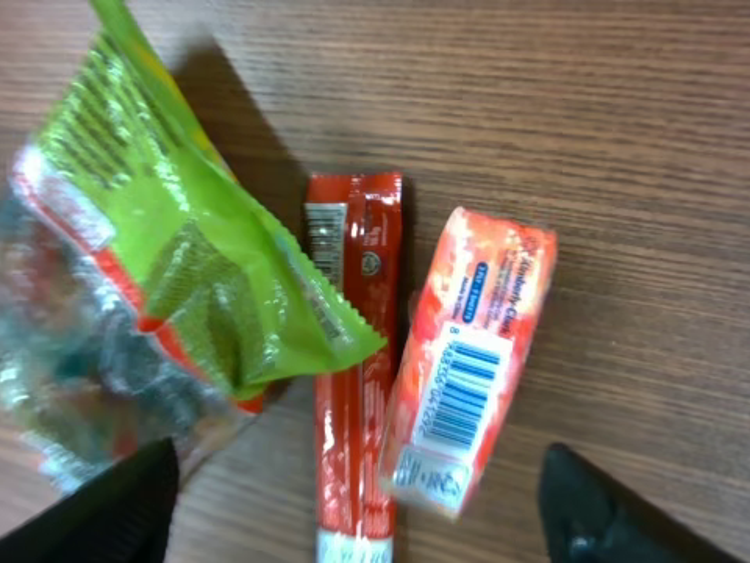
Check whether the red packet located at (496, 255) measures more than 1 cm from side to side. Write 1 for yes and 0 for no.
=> 1
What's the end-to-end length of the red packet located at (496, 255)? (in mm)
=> 71 mm
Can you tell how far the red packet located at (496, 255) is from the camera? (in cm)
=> 11.4 cm
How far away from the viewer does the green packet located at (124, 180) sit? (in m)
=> 0.169 m
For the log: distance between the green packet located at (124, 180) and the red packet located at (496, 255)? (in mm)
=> 125 mm
